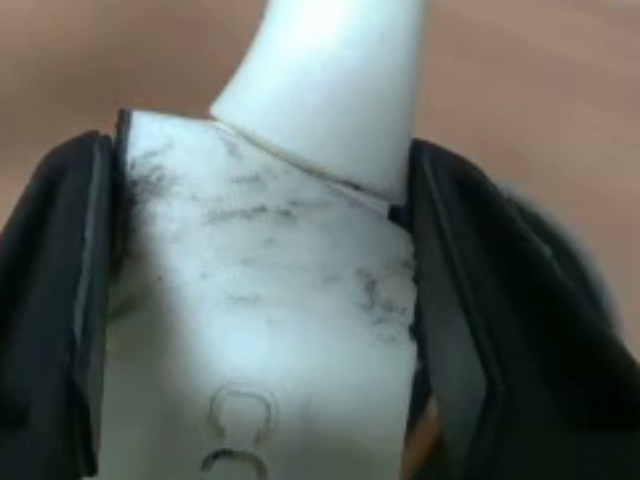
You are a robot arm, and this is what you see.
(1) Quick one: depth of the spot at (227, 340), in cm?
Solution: around 12.3 cm
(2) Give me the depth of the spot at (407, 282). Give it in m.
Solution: around 0.128 m
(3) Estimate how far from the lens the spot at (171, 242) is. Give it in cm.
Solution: around 12.5 cm
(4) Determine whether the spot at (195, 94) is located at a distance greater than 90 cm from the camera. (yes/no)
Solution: no
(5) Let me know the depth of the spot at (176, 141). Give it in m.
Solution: around 0.129 m
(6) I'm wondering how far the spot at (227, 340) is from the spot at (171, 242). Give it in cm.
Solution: around 1.6 cm
